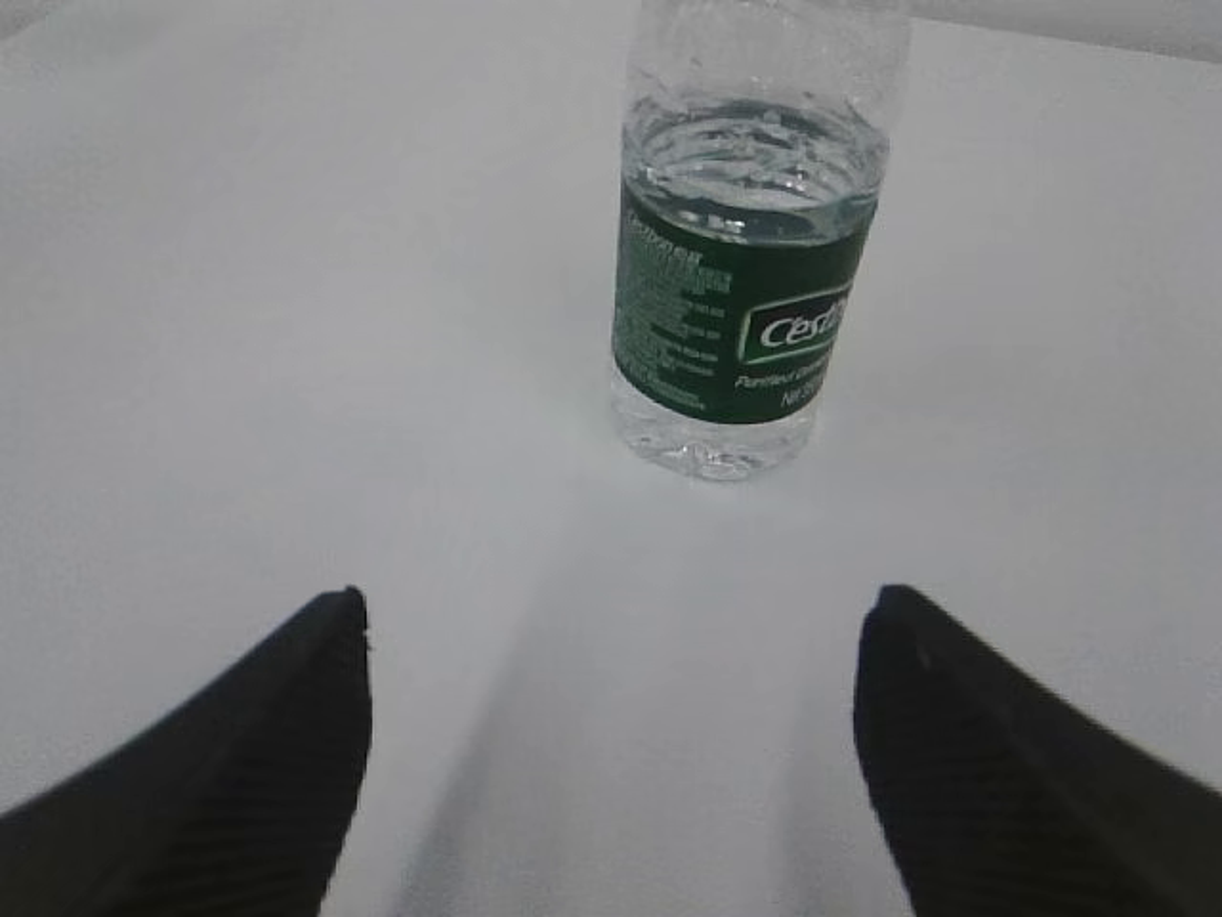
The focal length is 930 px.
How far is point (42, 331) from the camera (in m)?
0.290
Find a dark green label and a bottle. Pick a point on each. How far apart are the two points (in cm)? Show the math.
Dark green label: at (728, 325), depth ~ 21.7 cm
Bottle: at (760, 104), depth ~ 19.3 cm
Offset across the image ~ 4.3 cm
Depth offset = 21.7 - 19.3 = 2.4 cm
Distance = sqrt(offset across the image**2 + depth offset**2) = sqrt(4.3**2 + 2.4**2) = 4.9 cm
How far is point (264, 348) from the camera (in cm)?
28.9
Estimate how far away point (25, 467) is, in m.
0.250
